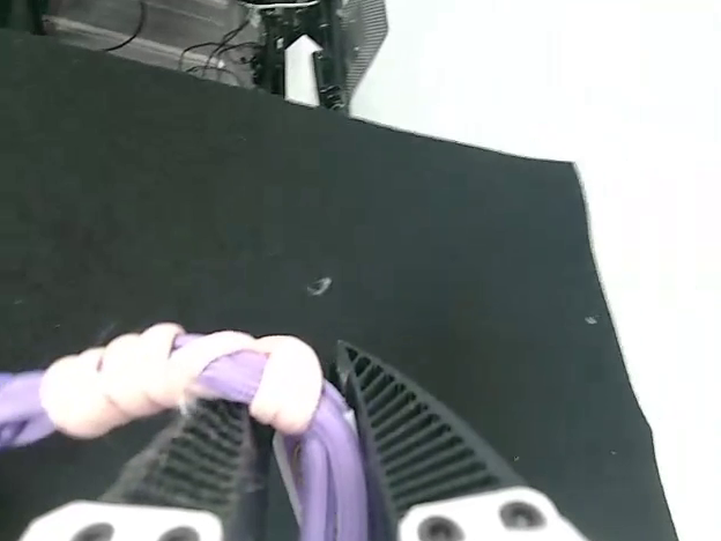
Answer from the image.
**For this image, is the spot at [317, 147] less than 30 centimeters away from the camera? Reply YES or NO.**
NO

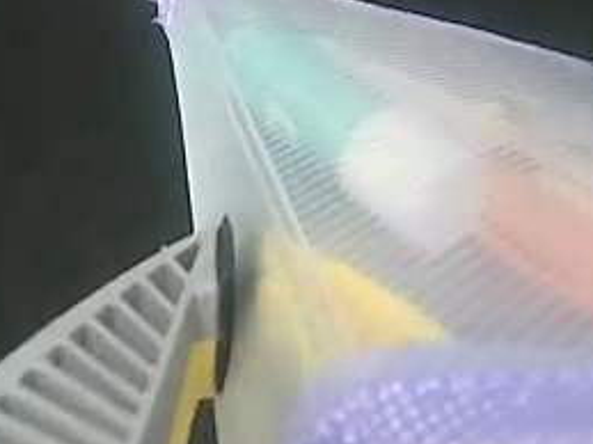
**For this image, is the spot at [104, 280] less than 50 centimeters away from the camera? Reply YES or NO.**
YES

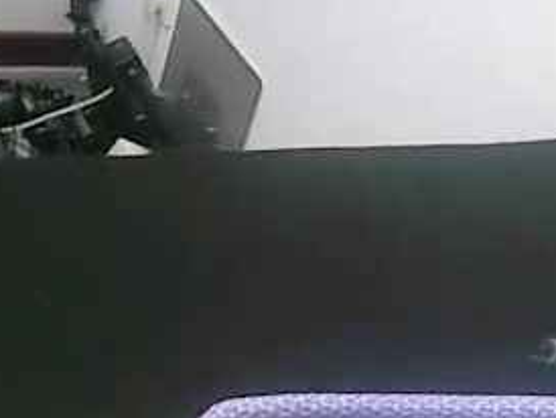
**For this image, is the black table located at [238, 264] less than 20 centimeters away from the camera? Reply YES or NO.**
NO

